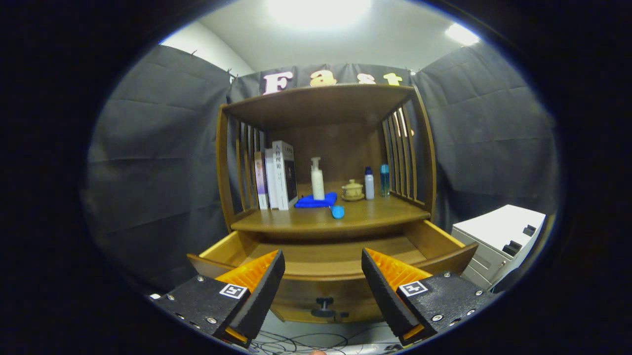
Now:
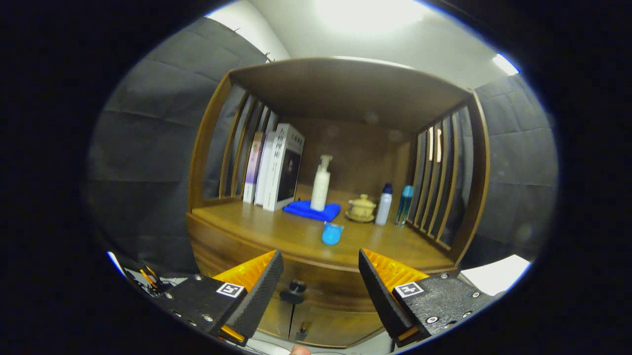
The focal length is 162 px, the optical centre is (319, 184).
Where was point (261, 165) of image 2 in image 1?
[268, 178]
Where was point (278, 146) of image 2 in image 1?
[278, 159]
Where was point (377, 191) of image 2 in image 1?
[361, 174]
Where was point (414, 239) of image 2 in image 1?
[399, 203]
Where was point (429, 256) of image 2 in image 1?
[411, 212]
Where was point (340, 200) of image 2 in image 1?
[335, 189]
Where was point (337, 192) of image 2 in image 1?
[331, 183]
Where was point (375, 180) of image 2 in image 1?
[358, 166]
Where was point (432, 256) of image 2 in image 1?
[414, 211]
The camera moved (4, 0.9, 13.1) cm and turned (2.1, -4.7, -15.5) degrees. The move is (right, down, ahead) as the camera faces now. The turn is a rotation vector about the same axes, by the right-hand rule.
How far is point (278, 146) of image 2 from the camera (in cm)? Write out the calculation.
Same point in image 1: (278, 159)
Lens distortion: too large to triangulate
Depth by eye ≈ 40.5 cm
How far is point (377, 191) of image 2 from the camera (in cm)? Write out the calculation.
Same point in image 1: (361, 174)
Lens distortion: small
Without the rotation = (361, 174) rotated by (-2.1, 4.7, 15.5) degrees = (376, 193)
Shift in y = 193 - 191 = 2 px, too small to triangulate
Depth by eye ≈ 52.3 cm
